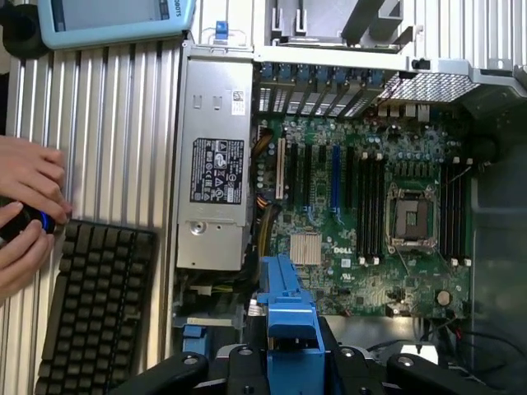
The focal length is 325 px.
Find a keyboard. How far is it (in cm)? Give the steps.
Pixel: (90, 313)
Edges: (52, 305), (140, 322)
Apparent span = √((140 - 52)² + (322 - 305)²) = 90 px
Physical span ≈ 12.1 cm
Depth = focal length · physical span / apparent span = 325 · 12.1 / 90 = 43.7 cm
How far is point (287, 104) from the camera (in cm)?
43.4
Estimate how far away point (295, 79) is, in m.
0.361
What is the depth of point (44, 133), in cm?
48.8
